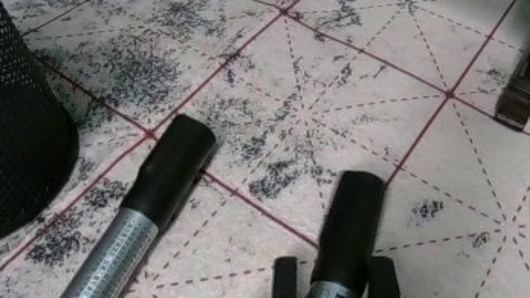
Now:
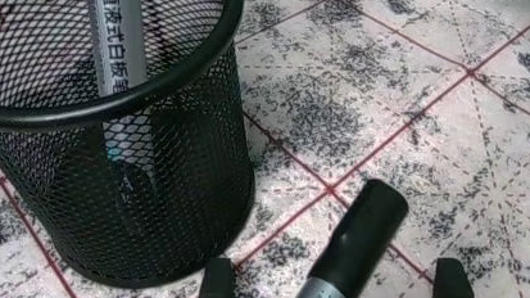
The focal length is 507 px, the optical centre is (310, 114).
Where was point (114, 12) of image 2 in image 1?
out of view
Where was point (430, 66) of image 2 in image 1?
[247, 11]
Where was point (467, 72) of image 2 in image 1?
[281, 11]
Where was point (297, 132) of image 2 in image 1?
[119, 88]
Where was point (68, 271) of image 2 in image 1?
out of view
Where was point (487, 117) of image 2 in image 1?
[297, 49]
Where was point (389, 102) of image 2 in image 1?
[206, 48]
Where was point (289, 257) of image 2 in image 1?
[110, 198]
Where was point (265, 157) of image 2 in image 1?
[88, 115]
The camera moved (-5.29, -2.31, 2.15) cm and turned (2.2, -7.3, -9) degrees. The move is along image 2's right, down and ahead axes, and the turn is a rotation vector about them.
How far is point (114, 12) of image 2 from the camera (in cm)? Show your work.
Same point in image 1: out of view, so can't triangulate
Depth ≈ 15.9 cm
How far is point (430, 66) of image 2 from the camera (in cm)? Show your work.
Same point in image 1: (247, 11)
Lens distortion: small
With the camera's turn undone = (247, 11) rotated by (-2.2, 7.3, 9) degrees = (327, 28)
Shift in x = 327 − 430 = -103 px
Pixels from centre = 327 − 310 = 17 px
Depth = (focal length × move right − pixels from centre × move ahead) / shift = (507 × (-5.29) − 17 × 2.15) / (-103) = (-2682.03 − 36.55) / (-103) = -2718.58 / (-103) = 26.4 cm
